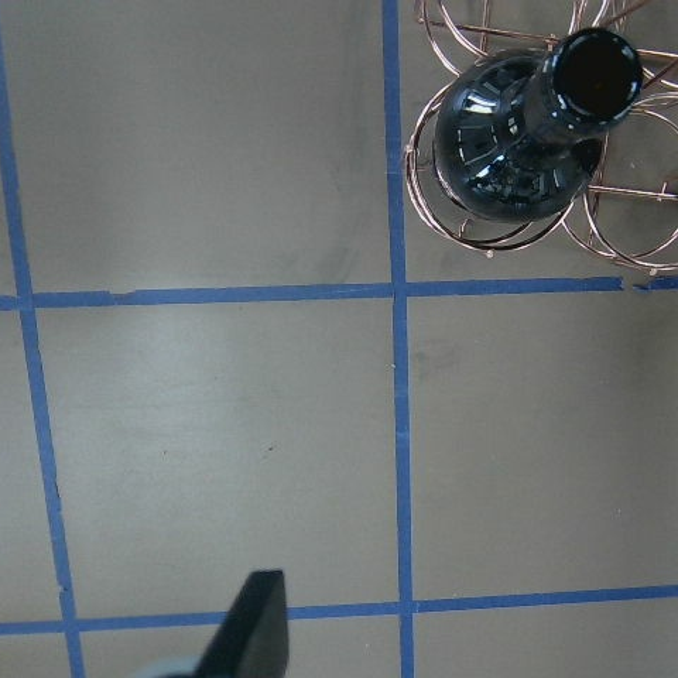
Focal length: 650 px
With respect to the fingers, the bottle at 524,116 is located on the right.
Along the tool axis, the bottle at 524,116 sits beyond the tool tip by 2.9 inches.
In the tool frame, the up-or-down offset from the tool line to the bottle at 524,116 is 5.1 inches up.
